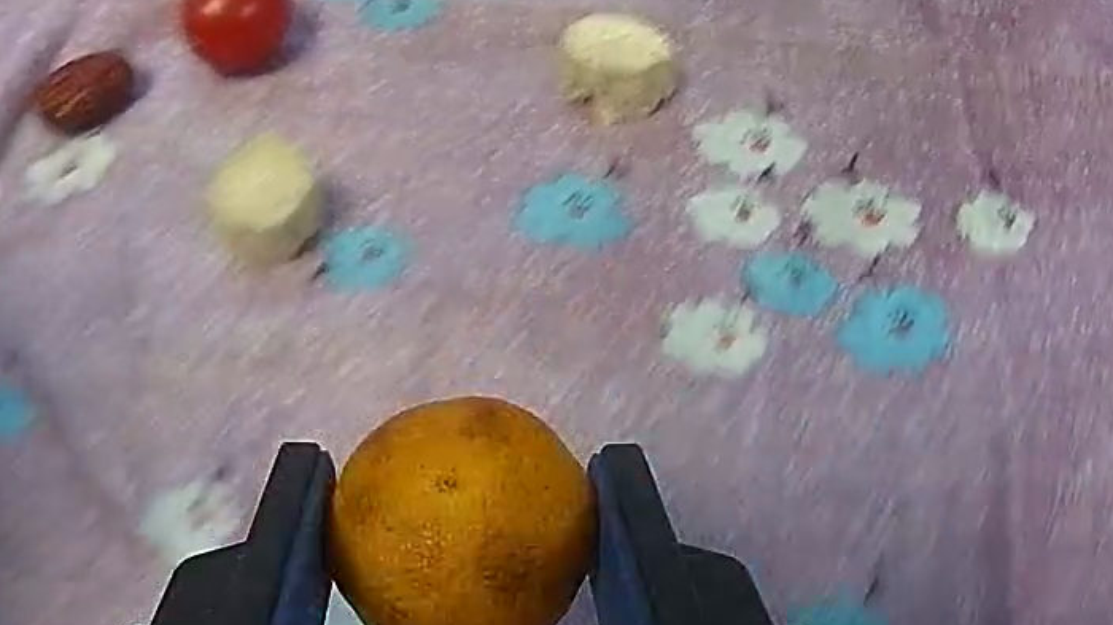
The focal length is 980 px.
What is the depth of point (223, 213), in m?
0.209
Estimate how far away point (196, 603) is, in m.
0.083
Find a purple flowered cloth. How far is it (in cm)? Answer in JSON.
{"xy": [937, 323], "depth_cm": 19.2}
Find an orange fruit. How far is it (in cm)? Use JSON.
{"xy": [460, 538], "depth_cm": 9.6}
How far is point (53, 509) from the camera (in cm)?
17.9
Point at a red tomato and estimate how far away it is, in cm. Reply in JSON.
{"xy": [239, 7], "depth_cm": 24.8}
